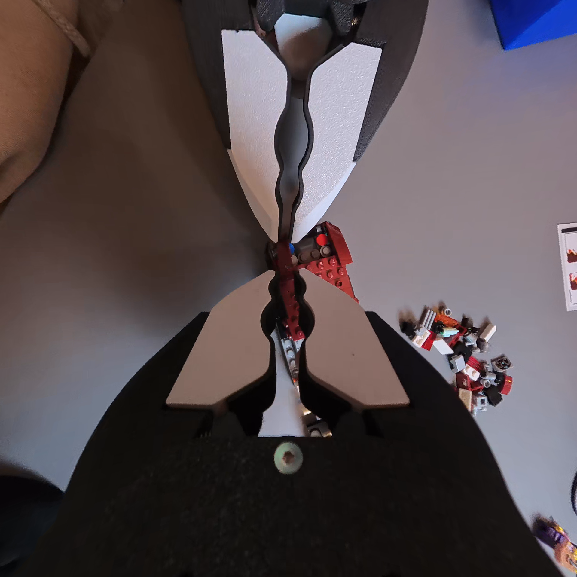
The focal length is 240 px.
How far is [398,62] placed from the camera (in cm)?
9.9

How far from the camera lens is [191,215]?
17.6 centimetres

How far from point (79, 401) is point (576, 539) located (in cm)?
45.4

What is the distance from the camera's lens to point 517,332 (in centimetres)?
22.3

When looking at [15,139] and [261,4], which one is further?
[15,139]

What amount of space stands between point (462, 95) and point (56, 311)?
36.5cm

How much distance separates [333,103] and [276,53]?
1.16 inches

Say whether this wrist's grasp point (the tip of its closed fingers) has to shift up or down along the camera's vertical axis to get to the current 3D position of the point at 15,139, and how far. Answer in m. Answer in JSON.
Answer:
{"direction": "up", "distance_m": 0.081}

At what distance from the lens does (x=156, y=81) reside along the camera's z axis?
173 millimetres

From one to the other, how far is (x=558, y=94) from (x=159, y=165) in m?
0.370

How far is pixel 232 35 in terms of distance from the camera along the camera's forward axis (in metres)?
0.095

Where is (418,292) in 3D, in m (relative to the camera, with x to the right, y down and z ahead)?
(0.111, 0.003, 0.207)

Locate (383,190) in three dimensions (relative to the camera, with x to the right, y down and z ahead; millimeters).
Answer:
(80, -82, 202)

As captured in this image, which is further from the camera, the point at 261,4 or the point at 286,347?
the point at 286,347

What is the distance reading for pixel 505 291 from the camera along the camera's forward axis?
0.726ft

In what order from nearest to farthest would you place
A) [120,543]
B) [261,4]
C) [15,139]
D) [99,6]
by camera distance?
[120,543]
[261,4]
[15,139]
[99,6]

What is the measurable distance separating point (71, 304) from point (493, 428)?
0.354 metres

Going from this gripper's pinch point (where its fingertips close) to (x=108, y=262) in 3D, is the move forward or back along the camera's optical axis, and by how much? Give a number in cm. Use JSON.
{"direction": "forward", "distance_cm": 2.3}

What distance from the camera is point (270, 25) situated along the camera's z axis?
0.096m

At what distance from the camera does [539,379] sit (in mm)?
227

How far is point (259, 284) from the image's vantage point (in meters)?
0.112

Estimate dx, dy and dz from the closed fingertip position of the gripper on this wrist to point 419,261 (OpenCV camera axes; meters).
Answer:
(0.112, -0.015, 0.063)

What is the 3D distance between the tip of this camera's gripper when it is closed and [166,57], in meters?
0.183

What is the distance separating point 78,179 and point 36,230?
4.3 cm

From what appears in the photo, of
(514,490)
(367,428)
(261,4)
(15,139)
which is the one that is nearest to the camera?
(367,428)

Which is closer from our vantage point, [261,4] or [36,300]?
[261,4]

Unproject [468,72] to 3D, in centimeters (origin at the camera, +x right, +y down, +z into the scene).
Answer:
(16.1, -19.3, 21.6)
